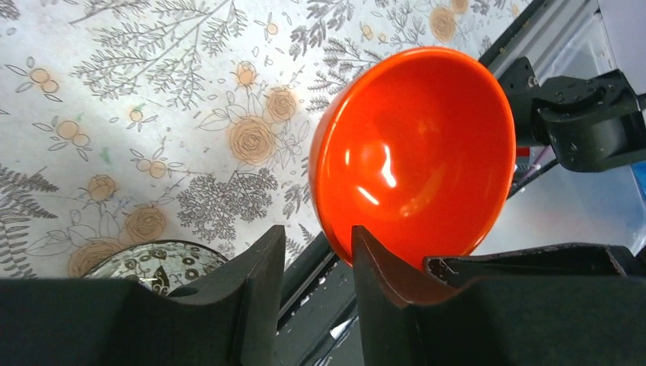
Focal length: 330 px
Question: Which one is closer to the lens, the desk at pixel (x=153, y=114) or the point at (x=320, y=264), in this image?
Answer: desk at pixel (x=153, y=114)

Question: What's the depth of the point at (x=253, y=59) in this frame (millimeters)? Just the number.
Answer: 276

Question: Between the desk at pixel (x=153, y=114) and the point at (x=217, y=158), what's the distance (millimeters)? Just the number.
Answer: 57

